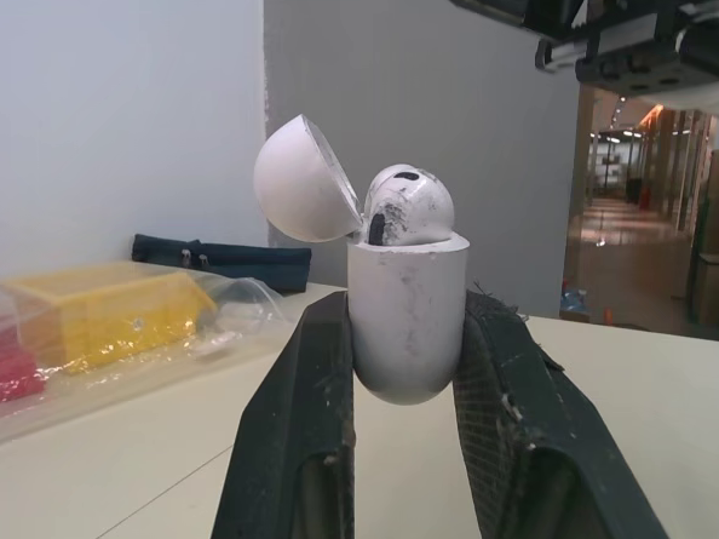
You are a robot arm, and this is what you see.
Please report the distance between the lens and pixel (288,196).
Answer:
8.0 cm.
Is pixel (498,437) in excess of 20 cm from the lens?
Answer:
No.
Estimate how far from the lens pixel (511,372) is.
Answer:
6.7 cm.
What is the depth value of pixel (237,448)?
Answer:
6.1 cm.
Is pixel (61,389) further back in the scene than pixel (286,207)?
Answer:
Yes.
